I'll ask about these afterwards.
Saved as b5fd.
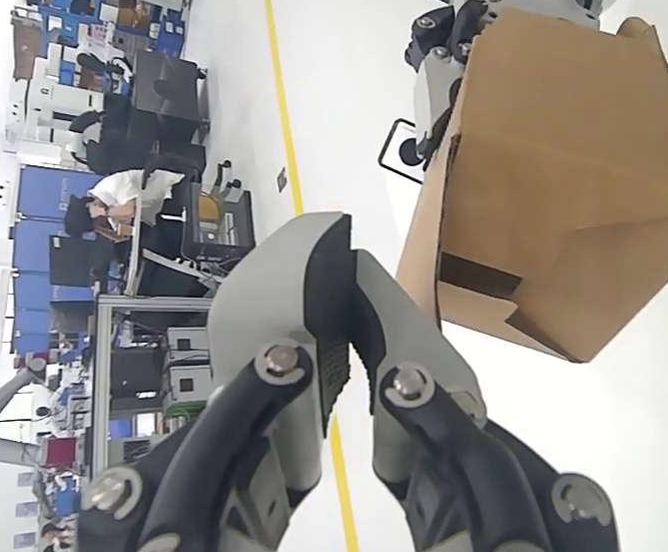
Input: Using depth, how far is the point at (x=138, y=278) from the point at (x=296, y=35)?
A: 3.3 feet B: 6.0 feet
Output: B
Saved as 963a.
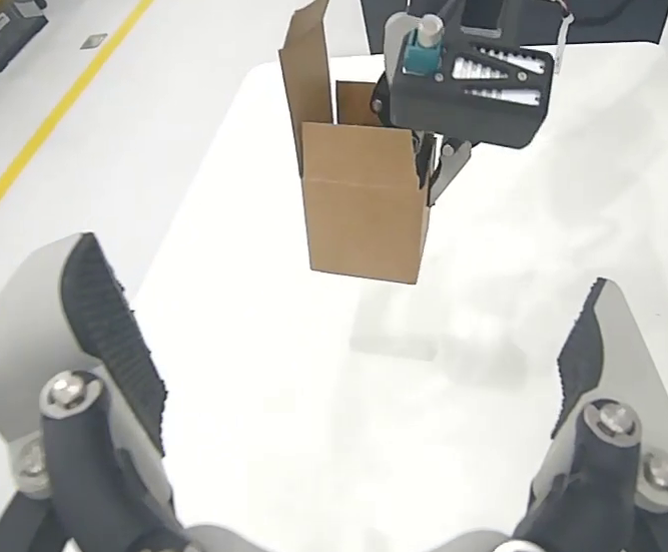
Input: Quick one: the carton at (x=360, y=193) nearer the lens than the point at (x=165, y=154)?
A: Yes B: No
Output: A
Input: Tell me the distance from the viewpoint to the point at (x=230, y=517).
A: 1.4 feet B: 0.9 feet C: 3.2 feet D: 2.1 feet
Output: A
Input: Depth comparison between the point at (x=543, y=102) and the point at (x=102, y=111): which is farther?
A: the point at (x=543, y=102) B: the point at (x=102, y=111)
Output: B
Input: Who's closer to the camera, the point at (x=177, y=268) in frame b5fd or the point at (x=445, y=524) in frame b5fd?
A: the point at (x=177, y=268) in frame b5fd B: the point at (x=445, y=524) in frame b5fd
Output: B
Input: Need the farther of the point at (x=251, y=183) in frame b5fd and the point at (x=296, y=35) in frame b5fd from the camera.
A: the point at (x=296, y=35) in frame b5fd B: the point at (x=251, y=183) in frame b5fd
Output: B
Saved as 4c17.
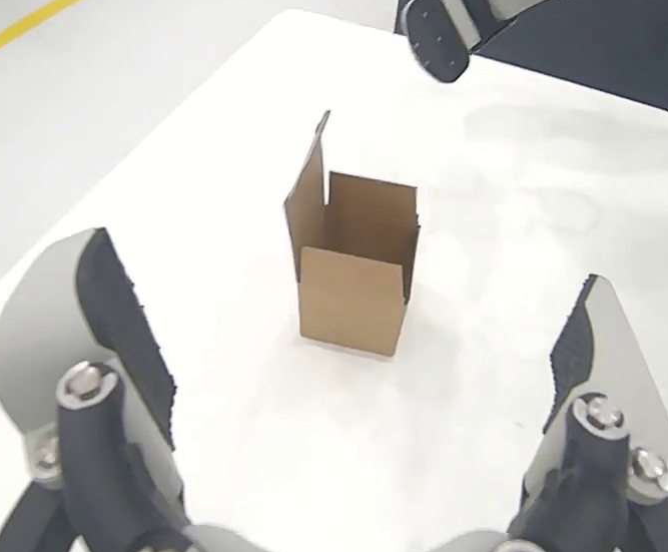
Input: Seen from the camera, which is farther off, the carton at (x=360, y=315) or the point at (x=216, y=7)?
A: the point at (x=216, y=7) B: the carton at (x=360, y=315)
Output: A
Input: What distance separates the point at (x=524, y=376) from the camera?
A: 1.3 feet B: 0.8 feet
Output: A
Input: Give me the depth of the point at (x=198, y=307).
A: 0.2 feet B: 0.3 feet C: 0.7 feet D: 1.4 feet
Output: D
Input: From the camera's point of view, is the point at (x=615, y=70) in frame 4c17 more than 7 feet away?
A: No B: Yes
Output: A
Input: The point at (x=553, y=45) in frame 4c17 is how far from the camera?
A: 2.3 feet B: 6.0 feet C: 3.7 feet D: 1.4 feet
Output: C
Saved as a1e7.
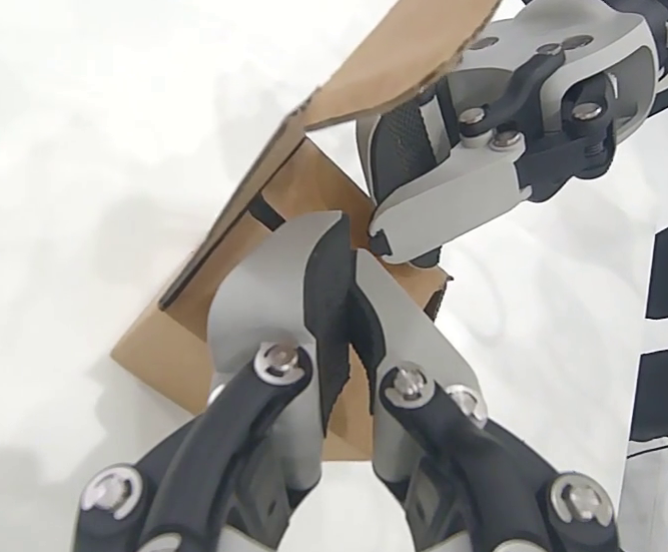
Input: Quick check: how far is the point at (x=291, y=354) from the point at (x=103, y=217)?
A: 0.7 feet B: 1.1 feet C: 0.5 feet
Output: C
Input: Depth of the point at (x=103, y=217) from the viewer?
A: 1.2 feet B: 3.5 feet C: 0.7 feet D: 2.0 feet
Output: C
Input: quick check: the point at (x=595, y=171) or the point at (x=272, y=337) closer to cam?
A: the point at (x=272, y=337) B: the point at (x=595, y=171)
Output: A
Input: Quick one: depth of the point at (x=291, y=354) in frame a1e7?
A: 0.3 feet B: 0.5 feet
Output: A
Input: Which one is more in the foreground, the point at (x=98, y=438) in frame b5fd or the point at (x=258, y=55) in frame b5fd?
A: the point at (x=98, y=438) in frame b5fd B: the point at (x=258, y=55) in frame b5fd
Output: A
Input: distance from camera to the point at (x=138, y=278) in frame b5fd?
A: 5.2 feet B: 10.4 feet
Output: B
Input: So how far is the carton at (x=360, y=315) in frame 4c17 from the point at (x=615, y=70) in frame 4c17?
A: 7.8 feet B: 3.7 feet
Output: B
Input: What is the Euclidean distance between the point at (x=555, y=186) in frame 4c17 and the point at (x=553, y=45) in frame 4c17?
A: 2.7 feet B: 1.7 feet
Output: A
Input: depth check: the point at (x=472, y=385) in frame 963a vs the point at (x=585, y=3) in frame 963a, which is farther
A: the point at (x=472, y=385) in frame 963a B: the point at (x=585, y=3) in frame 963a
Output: B
